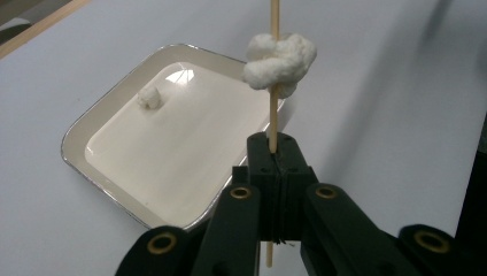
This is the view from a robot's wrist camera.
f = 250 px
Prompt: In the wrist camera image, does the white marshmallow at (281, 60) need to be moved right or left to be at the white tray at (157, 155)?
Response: left

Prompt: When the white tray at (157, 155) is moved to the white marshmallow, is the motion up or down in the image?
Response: up

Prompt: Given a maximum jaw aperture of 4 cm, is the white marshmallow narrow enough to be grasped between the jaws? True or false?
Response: true

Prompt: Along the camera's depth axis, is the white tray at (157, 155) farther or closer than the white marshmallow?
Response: farther

